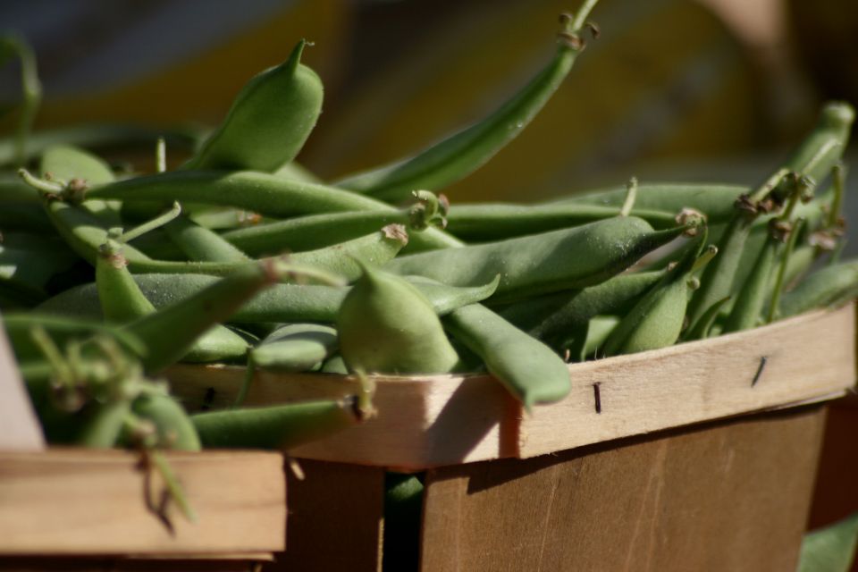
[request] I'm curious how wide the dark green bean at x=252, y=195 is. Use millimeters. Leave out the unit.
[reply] 10
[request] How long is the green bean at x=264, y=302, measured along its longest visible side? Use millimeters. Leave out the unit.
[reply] 117
